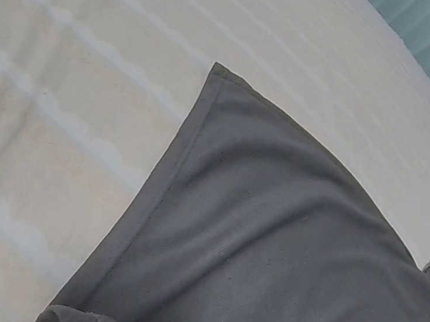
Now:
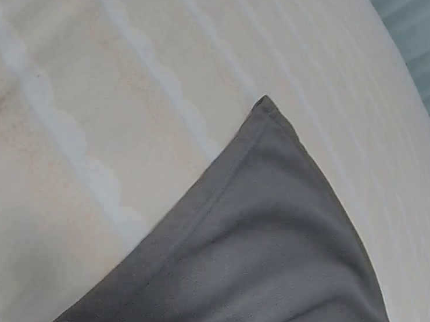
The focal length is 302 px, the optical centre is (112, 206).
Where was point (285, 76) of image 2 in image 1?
[232, 42]
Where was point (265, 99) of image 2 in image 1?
[216, 65]
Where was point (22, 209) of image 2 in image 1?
[57, 180]
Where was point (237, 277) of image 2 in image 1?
[223, 199]
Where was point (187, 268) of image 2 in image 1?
[182, 198]
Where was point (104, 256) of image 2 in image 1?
[120, 200]
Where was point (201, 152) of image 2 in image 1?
[173, 117]
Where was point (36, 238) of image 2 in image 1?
[71, 197]
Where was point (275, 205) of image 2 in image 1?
[242, 142]
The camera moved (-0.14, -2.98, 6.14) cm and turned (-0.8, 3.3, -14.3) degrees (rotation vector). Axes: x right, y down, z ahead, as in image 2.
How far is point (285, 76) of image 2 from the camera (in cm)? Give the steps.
In image 1: (232, 42)
Lens distortion: too large to triangulate
Estimated depth ≈ 24.1 cm
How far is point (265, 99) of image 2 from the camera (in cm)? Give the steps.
In image 1: (216, 65)
Lens distortion: too large to triangulate
Estimated depth ≈ 21.3 cm
